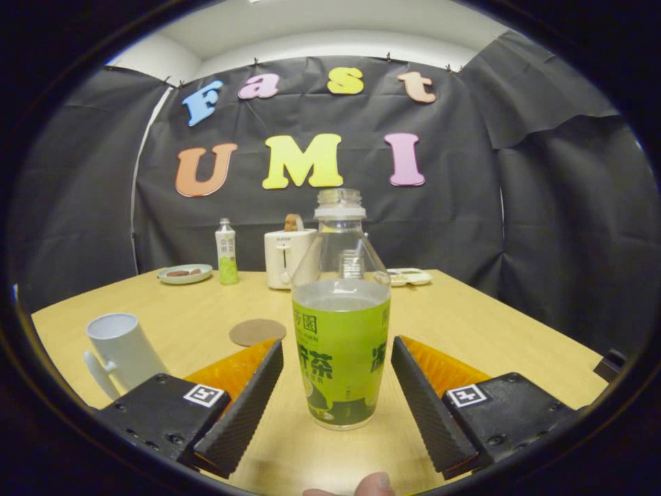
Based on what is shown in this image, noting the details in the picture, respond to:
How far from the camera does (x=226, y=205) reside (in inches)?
33.36

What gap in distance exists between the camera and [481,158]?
70.0 cm

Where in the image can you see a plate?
(185, 274)

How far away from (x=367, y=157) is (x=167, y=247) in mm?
1021

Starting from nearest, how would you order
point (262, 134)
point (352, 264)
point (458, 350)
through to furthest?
point (352, 264), point (458, 350), point (262, 134)

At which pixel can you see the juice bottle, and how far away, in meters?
[341, 331], 0.109 meters

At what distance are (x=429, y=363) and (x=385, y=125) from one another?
1.017 metres

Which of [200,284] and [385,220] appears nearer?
[200,284]

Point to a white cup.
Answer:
(121, 353)

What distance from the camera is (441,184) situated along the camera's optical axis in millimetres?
787

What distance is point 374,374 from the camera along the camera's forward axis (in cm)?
11.8

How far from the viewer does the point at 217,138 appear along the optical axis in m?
0.829

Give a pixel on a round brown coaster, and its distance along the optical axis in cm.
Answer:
(257, 331), 32.4 cm

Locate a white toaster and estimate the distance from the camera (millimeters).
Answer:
(288, 257), 548 millimeters

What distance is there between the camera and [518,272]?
24.64 inches

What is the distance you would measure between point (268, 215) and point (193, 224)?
14.32 inches

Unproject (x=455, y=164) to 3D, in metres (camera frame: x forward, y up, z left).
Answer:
(0.753, 0.405, -0.514)

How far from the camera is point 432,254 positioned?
816 mm

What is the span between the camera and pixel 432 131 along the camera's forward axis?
0.766 m

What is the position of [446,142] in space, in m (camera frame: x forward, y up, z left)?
(0.753, 0.523, -0.490)

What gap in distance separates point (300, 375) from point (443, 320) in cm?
26.4

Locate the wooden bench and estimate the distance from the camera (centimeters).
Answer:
(486, 331), 26.4 centimeters

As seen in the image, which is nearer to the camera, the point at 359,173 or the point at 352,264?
the point at 352,264
